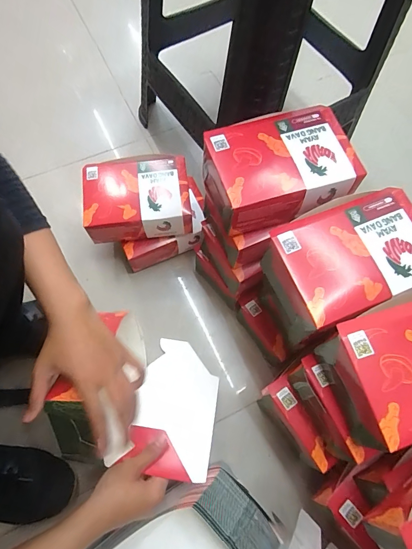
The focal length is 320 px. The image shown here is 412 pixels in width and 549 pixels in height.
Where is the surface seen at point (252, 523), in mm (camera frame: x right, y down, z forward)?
(62, 327, 409)

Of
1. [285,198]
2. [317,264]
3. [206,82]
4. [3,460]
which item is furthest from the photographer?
[206,82]

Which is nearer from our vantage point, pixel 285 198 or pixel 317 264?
pixel 317 264

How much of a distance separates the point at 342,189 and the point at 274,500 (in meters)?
0.455

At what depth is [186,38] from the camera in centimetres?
68.6

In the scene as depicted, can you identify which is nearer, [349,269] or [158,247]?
[349,269]

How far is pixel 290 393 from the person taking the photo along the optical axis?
1.360ft

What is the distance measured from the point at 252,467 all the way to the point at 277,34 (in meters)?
0.609

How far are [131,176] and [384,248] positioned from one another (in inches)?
15.15

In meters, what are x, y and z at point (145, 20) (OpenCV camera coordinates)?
(-0.100, -0.420, 0.553)

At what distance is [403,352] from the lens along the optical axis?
1.043 feet

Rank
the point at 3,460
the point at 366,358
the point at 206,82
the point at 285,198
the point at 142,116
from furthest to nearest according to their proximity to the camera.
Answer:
the point at 206,82 → the point at 142,116 → the point at 3,460 → the point at 285,198 → the point at 366,358

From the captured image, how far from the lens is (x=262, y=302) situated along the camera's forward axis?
20.39 inches

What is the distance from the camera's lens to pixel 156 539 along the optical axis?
0.438 metres

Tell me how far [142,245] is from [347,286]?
349 millimetres

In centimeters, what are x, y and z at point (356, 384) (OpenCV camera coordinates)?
(14.5, 10.7, 31.0)

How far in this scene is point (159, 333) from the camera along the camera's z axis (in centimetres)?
57.6

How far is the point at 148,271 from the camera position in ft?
2.021

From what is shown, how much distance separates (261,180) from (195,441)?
1.166 feet

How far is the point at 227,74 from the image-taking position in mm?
462

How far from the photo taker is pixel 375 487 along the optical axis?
1.225 feet

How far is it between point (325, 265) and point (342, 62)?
1.786 ft
